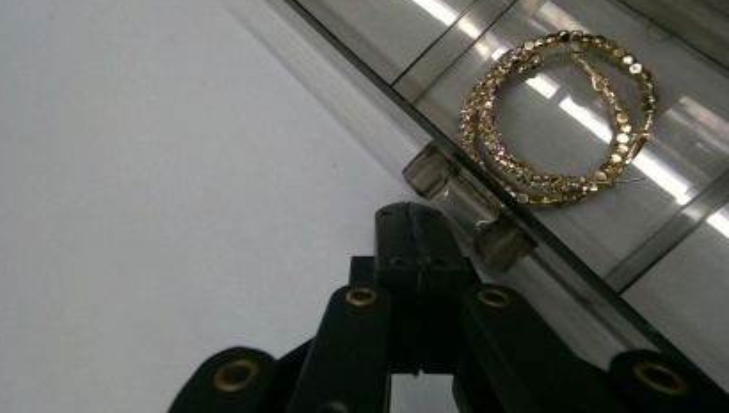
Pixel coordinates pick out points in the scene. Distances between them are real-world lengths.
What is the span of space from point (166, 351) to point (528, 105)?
0.132 meters

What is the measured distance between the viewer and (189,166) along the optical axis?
13.2 cm

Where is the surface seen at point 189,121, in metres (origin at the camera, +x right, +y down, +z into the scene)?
(-0.062, -0.030, 0.136)

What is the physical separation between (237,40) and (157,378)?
11.6 cm

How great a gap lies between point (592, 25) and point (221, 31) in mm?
120

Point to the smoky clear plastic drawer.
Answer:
(486,212)

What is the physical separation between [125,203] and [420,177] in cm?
11.0

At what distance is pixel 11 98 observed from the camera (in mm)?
163

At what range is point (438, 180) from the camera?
88mm

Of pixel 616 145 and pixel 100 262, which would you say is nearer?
pixel 616 145

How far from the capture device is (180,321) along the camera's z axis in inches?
4.84

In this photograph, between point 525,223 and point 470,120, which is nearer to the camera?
point 525,223

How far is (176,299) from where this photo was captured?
4.91 inches

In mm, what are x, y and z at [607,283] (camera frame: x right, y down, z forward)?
(59, 19, 93)

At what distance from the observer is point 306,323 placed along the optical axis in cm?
11.2

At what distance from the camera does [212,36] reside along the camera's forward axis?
0.140 m

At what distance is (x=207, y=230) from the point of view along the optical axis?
126 millimetres

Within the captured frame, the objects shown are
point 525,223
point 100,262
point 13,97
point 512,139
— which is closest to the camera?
point 525,223
